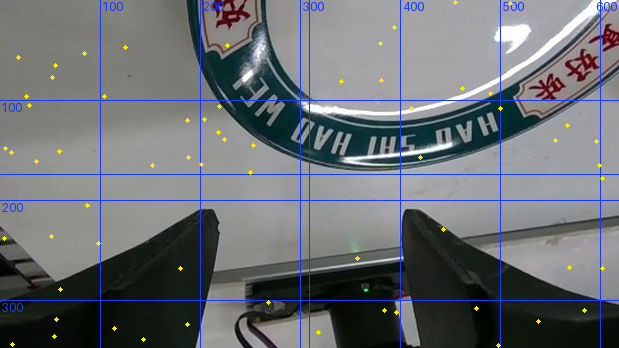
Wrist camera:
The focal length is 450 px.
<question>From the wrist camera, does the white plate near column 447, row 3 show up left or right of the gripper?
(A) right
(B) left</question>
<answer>A</answer>
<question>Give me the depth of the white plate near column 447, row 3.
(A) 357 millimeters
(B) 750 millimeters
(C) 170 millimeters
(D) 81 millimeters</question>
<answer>C</answer>
